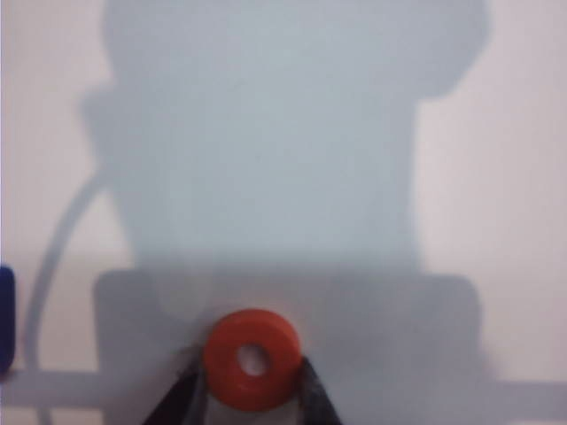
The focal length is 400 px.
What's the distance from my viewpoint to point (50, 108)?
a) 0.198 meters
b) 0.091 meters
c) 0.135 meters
b)
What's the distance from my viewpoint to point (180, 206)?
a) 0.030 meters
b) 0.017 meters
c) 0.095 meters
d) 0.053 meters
c)
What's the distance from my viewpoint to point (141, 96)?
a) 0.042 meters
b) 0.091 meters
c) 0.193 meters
b)
